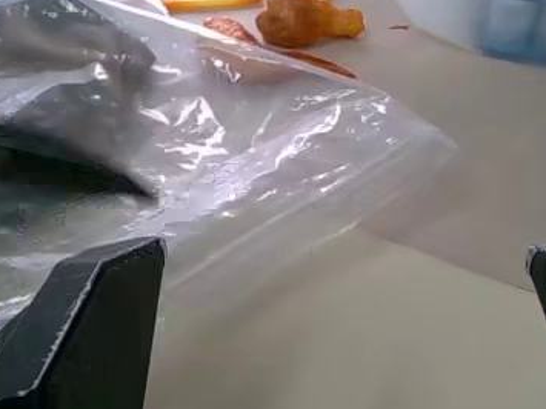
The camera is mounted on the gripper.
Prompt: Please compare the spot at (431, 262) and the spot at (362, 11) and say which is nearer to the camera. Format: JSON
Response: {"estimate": "spot at (431, 262)"}

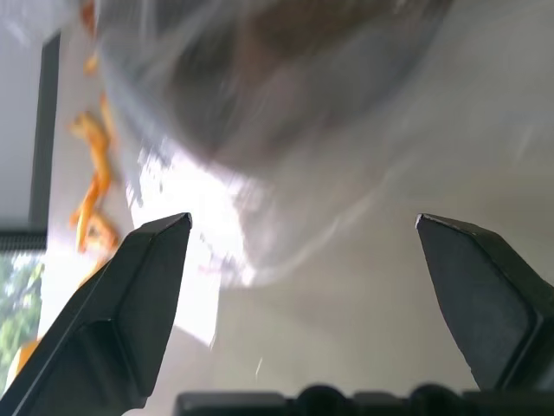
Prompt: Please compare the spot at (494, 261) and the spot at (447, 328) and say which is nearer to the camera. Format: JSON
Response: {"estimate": "spot at (494, 261)"}

